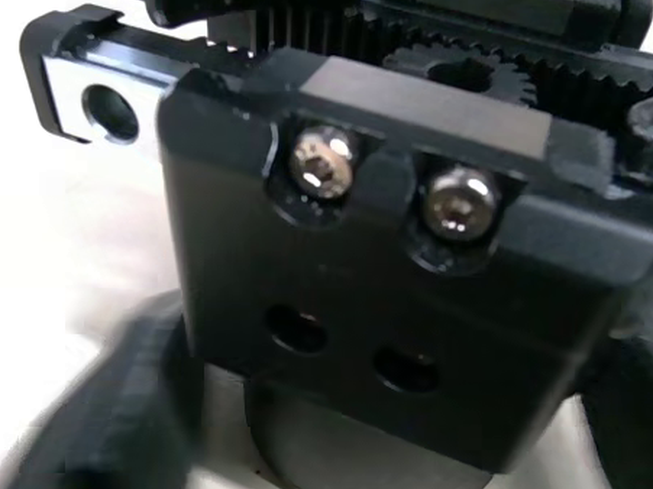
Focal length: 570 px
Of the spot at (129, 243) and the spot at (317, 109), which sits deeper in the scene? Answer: the spot at (129, 243)
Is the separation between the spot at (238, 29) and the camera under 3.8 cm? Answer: no
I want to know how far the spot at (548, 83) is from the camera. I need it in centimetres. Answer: approximately 6.6 cm
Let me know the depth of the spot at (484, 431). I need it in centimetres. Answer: approximately 5.1 cm
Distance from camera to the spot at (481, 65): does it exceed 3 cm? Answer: yes
